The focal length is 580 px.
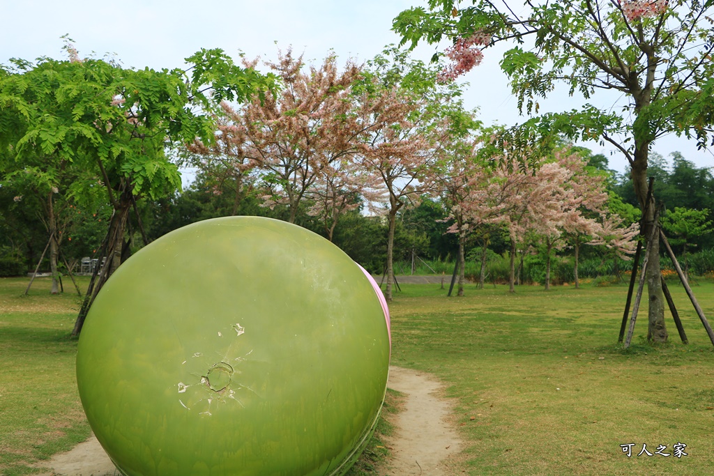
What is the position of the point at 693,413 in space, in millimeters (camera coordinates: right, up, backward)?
(4000, -2089, -6867)

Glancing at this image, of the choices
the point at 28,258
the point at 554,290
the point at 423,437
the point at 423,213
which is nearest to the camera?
the point at 423,437

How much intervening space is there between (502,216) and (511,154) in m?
16.9

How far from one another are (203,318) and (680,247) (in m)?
52.4

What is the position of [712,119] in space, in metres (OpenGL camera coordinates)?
(5.85, 1.95, -9.51)

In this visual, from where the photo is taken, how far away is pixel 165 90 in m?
10.8

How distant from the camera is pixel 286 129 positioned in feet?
60.7

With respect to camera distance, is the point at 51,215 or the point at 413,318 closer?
the point at 413,318

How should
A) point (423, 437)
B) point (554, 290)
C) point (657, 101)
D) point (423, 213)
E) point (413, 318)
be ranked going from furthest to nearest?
1. point (423, 213)
2. point (554, 290)
3. point (413, 318)
4. point (657, 101)
5. point (423, 437)

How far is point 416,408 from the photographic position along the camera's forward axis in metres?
7.94

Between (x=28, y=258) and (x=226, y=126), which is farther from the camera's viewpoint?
(x=28, y=258)

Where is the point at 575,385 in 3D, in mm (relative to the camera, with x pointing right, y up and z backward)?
(3291, -2215, -8695)

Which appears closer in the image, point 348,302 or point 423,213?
point 348,302

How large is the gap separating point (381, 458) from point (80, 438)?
10.7 ft

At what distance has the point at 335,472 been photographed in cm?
384

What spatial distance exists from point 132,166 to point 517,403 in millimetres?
7700

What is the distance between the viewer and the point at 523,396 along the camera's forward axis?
8.15m

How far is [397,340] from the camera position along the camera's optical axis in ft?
47.6

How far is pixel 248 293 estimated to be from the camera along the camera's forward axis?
3.56 meters

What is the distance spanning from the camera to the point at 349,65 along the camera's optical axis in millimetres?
19297

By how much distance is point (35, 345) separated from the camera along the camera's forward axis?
1244cm

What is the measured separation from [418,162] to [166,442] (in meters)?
21.4

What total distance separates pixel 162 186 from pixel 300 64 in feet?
33.2
